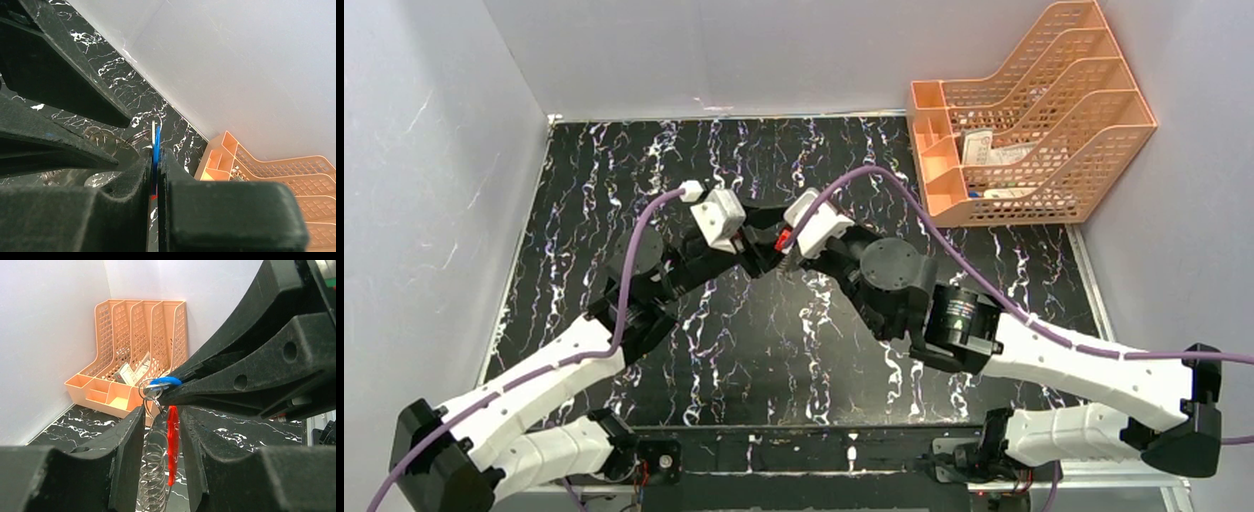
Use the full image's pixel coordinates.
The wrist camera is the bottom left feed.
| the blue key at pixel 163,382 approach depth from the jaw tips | 1.6 cm |
